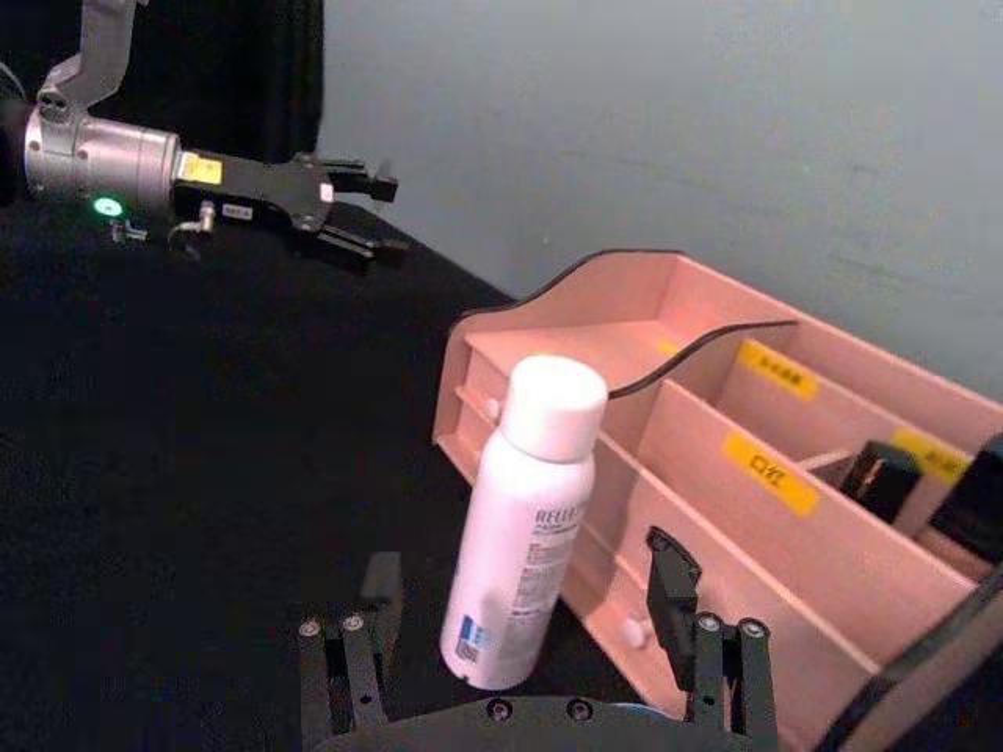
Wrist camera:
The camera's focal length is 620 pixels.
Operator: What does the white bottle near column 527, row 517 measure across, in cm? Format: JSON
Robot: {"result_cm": 4.2}
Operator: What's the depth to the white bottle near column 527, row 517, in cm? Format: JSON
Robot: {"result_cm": 22.1}
